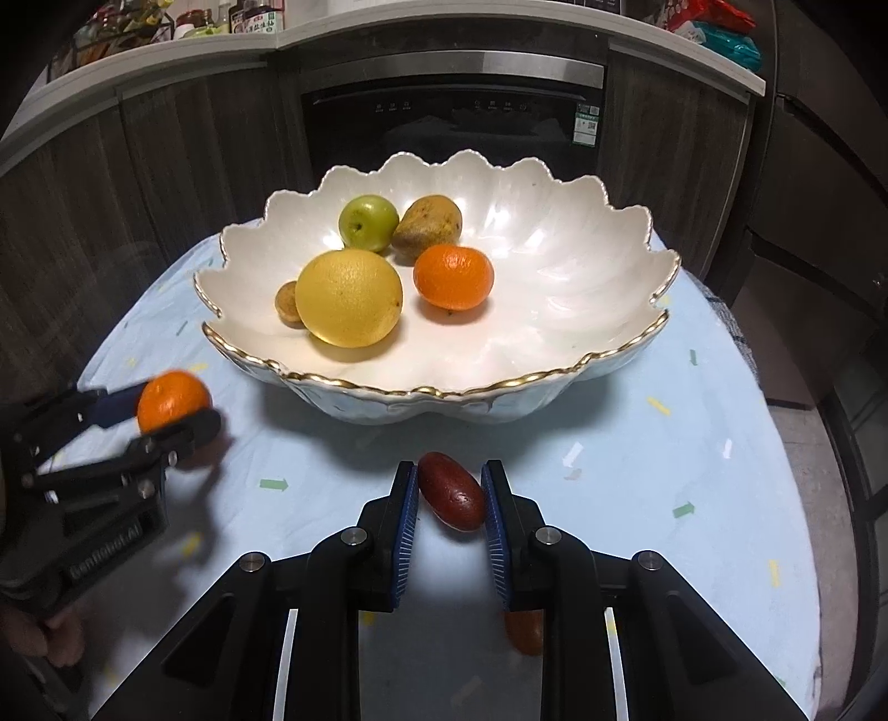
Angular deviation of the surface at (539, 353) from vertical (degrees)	75°
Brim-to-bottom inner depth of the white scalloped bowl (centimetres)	6 centimetres
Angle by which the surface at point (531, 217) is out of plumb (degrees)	42°
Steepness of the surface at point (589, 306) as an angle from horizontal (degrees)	37°
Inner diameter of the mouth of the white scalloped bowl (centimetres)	28 centimetres
